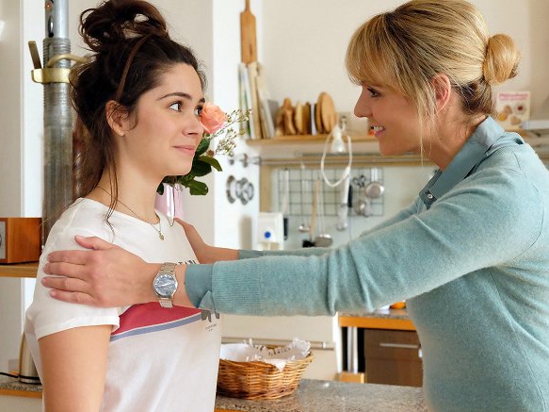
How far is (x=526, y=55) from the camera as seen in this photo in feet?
12.5

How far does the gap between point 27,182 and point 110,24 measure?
2346mm

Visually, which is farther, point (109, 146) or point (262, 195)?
point (262, 195)

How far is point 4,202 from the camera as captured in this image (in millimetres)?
3529

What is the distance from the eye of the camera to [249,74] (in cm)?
388

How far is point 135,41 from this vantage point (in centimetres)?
133

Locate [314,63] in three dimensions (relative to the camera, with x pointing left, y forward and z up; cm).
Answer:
(-24, 416, 84)

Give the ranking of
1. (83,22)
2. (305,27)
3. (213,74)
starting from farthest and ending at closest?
(305,27), (213,74), (83,22)

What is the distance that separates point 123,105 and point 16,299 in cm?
250

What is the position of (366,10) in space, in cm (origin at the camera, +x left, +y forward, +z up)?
(-53, 406, 113)

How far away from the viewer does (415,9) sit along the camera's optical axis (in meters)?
1.29

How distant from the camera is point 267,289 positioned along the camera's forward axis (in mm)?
1075

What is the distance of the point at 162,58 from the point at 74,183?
0.44m

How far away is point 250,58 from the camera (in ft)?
13.0

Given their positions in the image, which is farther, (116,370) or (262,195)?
(262,195)

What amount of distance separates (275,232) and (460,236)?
289 cm

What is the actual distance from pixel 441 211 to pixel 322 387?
95 cm

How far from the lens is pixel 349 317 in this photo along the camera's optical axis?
3.47 meters

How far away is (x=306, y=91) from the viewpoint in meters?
4.18

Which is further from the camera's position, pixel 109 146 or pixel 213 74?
pixel 213 74

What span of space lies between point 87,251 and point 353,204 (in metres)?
3.04

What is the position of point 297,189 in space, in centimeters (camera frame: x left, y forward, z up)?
(-14, 420, 10)

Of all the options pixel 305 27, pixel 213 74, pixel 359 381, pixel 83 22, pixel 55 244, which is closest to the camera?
pixel 55 244
